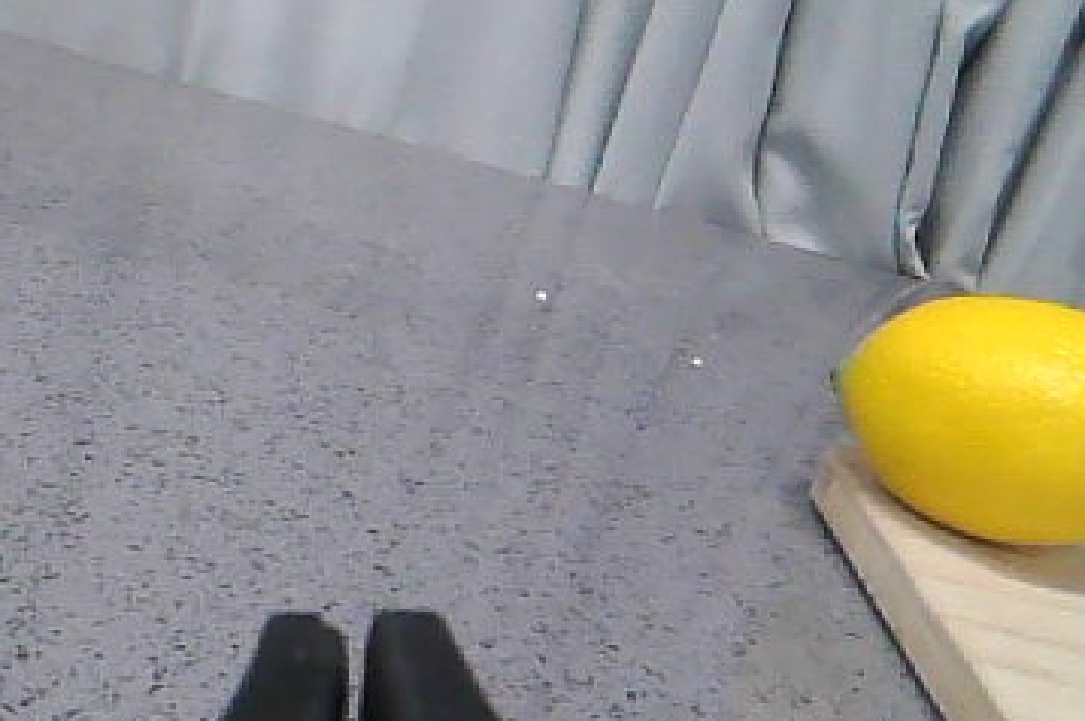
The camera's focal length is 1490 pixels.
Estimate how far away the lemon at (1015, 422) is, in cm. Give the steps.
Actual size ≈ 6.5 cm
Edge pixels: (1015, 298), (1015, 543)
Size in pixels = 543 − 298 = 245 px
Depth = focal length × actual size / size in pixels = 1490 × 6.5 / 245 = 39.5 cm
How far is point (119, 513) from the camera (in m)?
0.342
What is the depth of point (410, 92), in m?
0.770
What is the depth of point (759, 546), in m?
0.414
